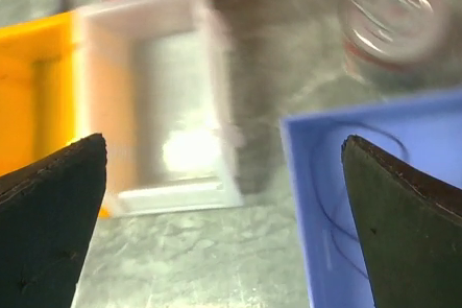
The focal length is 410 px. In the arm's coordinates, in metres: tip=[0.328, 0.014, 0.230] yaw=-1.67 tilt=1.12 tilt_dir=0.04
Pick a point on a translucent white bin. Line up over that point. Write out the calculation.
Translucent white bin: pixel (152, 90)
Spot straight below the gripper: (293, 164)
Error right in the picture ~ -0.147 m
Error up in the picture ~ 0.077 m
Picture right, in the arm's axes = (cos(yaw), sin(yaw)) = (cos(-1.67), sin(-1.67)) = (-0.099, -0.995)
Picture up, in the arm's axes = (-sin(yaw), cos(yaw)) = (0.995, -0.099)
Move = error right * picture right + error up * picture up = -0.147 * (-0.099, -0.995) + 0.077 * (0.995, -0.099) = (0.091, 0.139) m
Target = tip + move = (0.328, 0.014) + (0.091, 0.139) = (0.419, 0.153) m
Distance to move = sqrt(0.091**2 + 0.139**2) = 0.166 m
Lined up already (within 0.02 m)? 0.166 >= 0.02, so no
